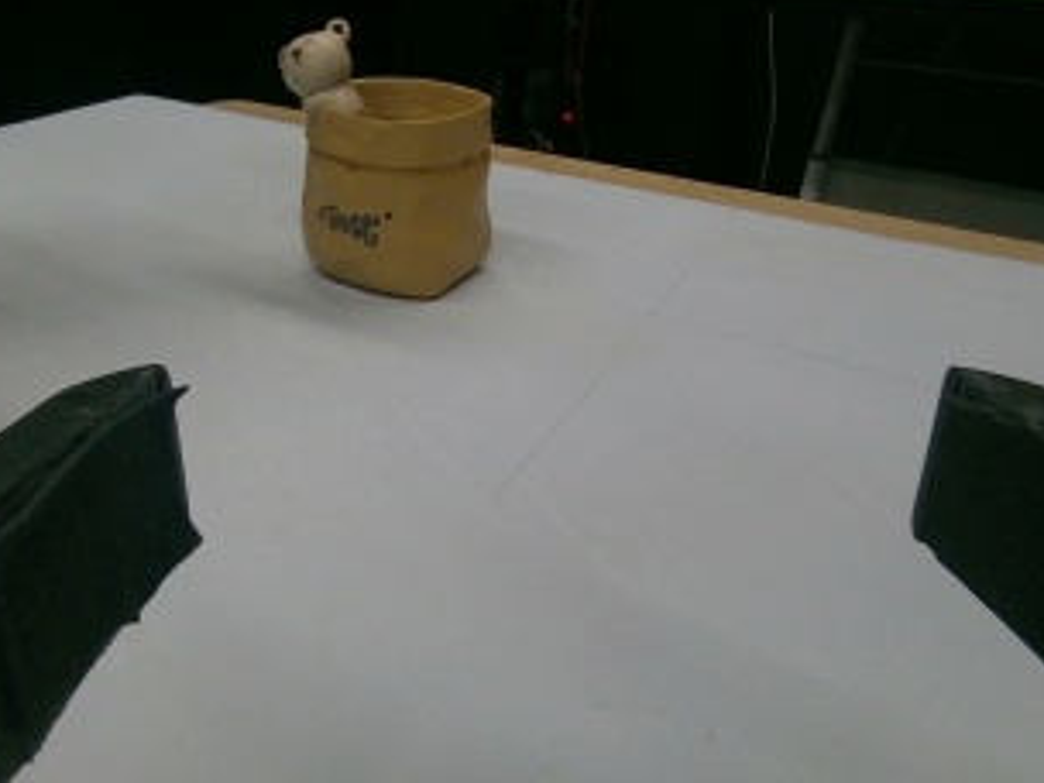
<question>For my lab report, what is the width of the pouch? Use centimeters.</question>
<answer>7.7 cm.</answer>
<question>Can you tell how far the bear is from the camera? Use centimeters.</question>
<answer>28.8 cm.</answer>
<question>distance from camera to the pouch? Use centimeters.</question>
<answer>29.3 cm.</answer>
